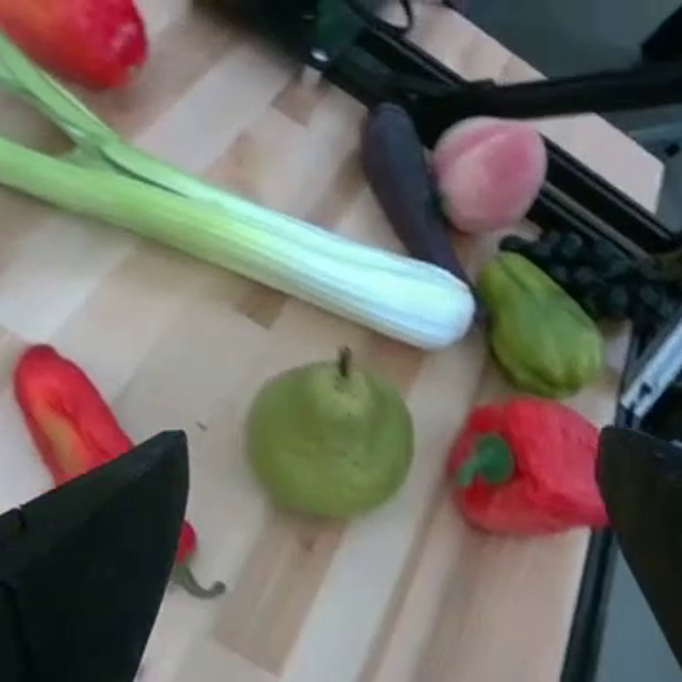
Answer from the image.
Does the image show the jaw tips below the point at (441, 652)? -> no
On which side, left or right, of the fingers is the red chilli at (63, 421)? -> left
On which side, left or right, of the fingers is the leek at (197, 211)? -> left
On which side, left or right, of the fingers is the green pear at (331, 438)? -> left
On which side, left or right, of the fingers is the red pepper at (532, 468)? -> right
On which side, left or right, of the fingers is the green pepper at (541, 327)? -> right
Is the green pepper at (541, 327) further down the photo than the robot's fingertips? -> no
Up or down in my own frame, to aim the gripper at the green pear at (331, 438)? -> down
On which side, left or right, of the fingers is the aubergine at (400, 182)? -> right
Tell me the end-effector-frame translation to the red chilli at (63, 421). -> 0.127 m to the left, 0.063 m down and 0.140 m forward
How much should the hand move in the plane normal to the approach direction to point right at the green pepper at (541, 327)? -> 0.111 m to the right and 0.058 m down
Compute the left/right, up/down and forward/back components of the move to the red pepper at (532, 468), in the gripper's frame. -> 0.086 m to the right, 0.104 m down and 0.170 m forward
